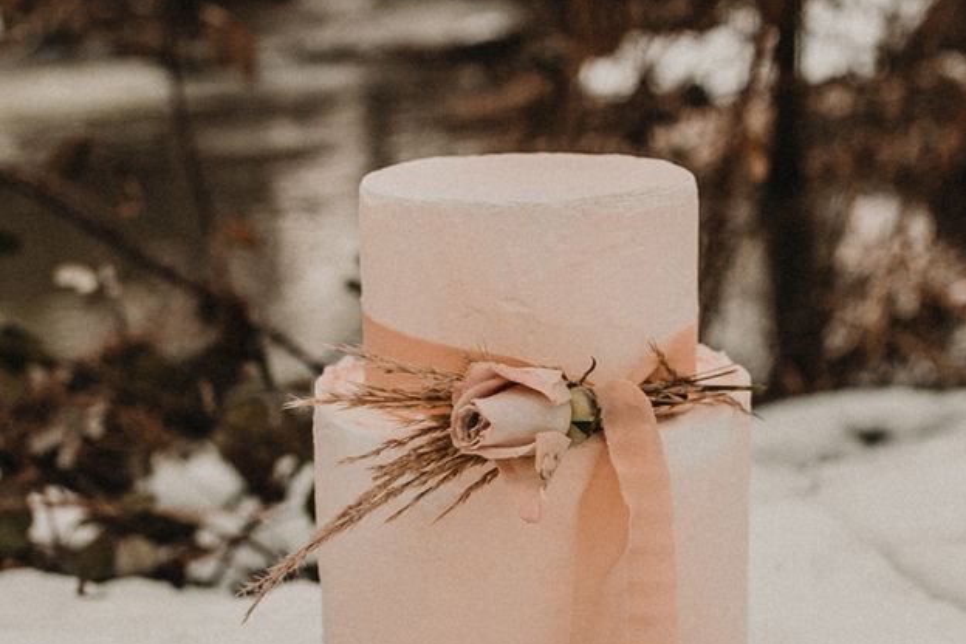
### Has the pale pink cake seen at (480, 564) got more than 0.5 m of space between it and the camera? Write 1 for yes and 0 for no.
1

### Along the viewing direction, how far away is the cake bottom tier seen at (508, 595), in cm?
77.5 cm from the camera.

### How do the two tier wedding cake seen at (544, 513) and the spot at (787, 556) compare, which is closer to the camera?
It looks like the two tier wedding cake seen at (544, 513) is nearer.

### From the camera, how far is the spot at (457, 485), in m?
The camera is 0.775 m from the spot at (457, 485).

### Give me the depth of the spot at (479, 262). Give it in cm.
Depth: 76.5 cm.

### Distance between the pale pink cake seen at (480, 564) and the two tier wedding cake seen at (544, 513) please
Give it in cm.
It's about 3.6 cm.

